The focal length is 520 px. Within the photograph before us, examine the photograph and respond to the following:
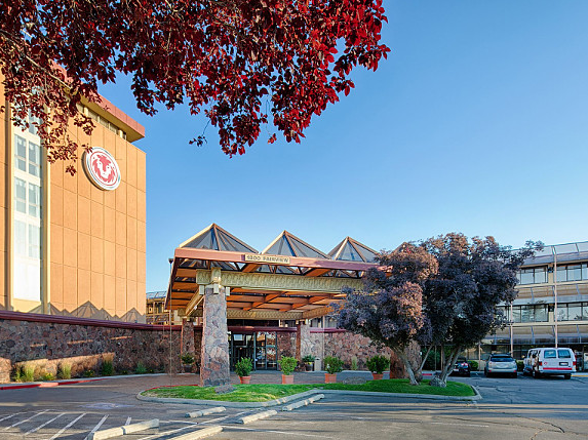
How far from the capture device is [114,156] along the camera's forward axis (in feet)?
144

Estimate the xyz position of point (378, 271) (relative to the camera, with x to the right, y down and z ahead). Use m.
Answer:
(3.16, 1.93, 19.41)

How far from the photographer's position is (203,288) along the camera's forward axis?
21357 mm

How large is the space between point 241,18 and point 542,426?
11.0m

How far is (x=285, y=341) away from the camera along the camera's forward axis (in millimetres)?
40956

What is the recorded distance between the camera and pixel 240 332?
41277 millimetres

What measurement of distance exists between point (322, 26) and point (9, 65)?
5194 millimetres

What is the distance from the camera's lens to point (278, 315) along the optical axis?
42149mm

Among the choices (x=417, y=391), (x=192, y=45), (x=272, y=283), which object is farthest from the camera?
(x=272, y=283)

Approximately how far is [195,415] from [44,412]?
4229 mm

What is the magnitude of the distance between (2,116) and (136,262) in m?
18.8

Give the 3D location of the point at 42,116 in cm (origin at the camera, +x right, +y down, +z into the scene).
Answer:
(-420, -173, 869)

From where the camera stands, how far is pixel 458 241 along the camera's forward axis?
753 inches

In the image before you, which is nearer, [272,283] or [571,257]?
[272,283]

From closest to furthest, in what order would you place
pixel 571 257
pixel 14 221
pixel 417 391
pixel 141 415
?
pixel 141 415 → pixel 417 391 → pixel 14 221 → pixel 571 257

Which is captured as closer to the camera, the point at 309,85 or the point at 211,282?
the point at 309,85

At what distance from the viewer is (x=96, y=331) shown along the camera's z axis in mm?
31216

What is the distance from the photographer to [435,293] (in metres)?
18.8

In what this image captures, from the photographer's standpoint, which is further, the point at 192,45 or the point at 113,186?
the point at 113,186

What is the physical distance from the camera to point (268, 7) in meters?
5.47

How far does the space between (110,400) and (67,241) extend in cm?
2247

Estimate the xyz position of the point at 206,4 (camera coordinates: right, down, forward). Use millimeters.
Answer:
(-1102, -2725, 6561)

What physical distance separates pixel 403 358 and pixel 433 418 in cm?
668
